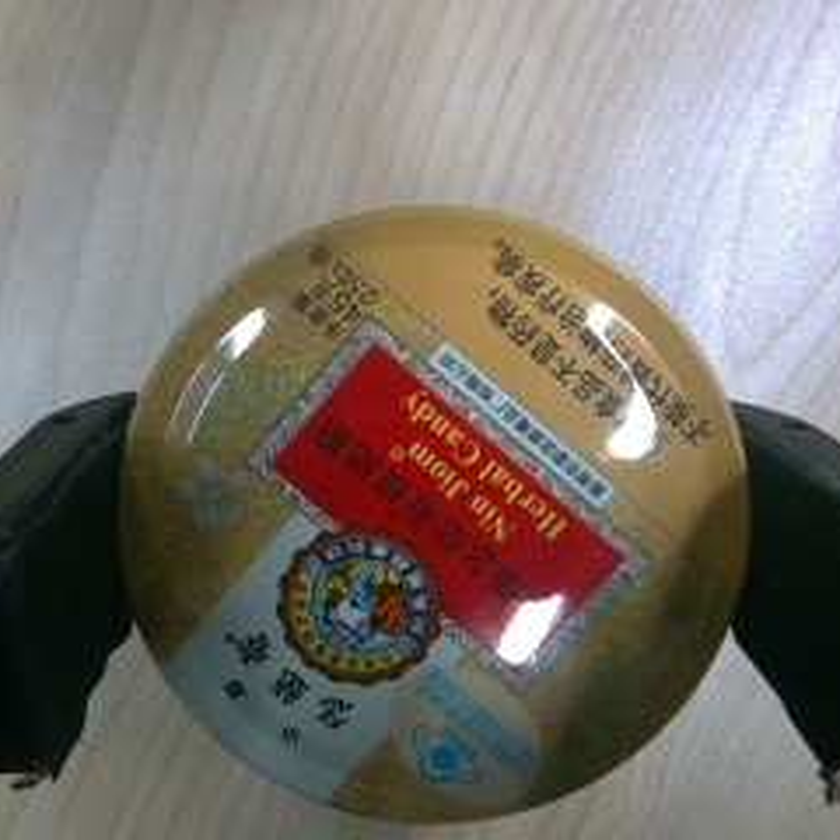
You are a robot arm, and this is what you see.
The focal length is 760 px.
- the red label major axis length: 4 cm
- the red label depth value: 8 cm
